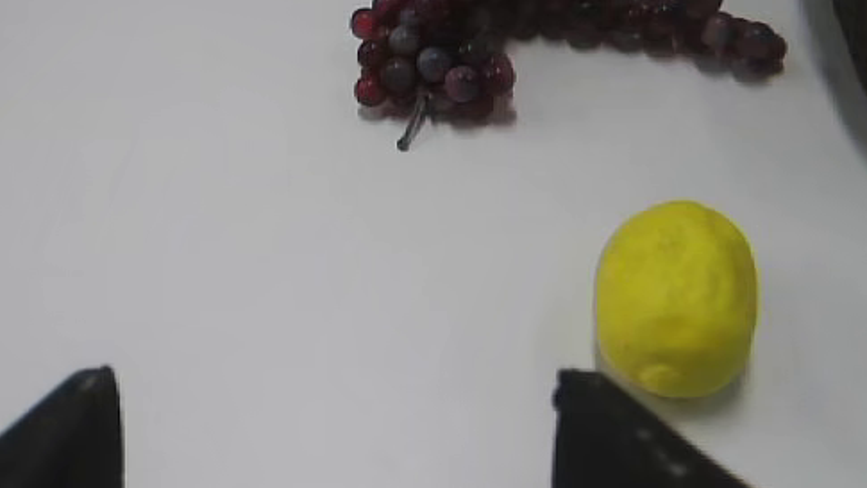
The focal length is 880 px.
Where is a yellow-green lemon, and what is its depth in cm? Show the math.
Location: (673, 295)
Edge pixels: (676, 201), (676, 403)
Size in pixels = 403 − 201 = 202 px
True size ≈ 7.3 cm
Distance from the camera = focal length × true size ÷ size in pixels = 880 × 7.3 ÷ 202 = 31.8 cm
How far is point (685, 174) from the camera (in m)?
0.404
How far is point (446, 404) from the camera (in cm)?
34.1
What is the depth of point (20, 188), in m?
0.426
